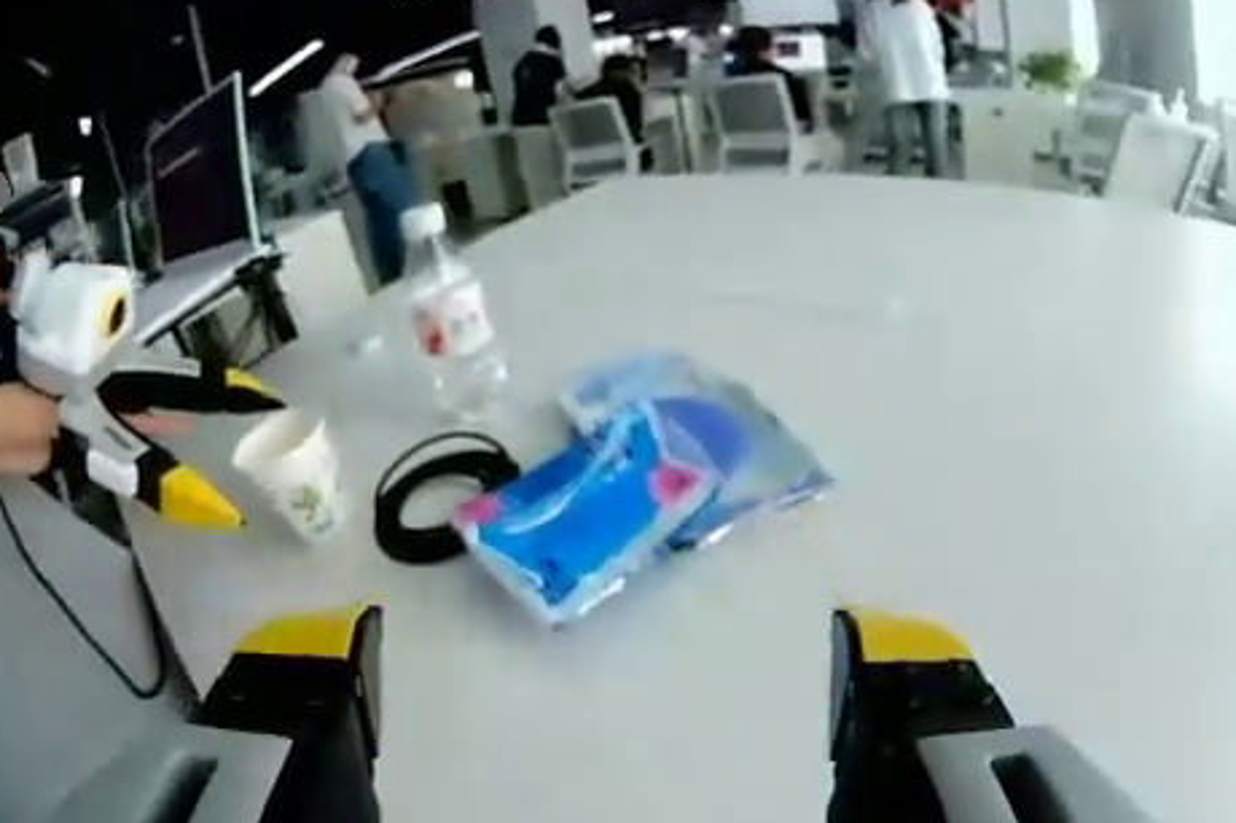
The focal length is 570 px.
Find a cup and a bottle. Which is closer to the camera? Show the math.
Cup: pixel (288, 458), depth ≈ 32.3 cm
Bottle: pixel (450, 324), depth ≈ 42.3 cm
Compare the depths: 32.3 < 42.3
Closer: cup
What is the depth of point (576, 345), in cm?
55.8
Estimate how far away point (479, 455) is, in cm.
40.8
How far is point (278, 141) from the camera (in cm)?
435.1
